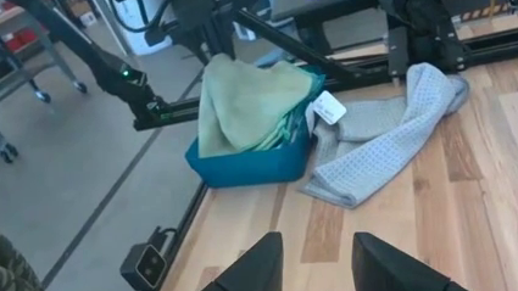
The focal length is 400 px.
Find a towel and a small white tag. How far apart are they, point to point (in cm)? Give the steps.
Towel: pixel (368, 146), depth: about 54.6 cm
Small white tag: pixel (328, 107), depth: about 61.5 cm
Gap in the image plane: about 8.1 cm
Depth gap = 61.5 - 54.6 = 6.9 cm
Total distance = sqrt(gap in the image plane^2 + depth gap^2) = sqrt(8.1^2 + 6.9^2) = 10.6 cm
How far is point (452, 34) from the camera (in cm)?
68.0
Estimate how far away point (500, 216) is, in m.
0.43
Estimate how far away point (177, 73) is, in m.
3.75
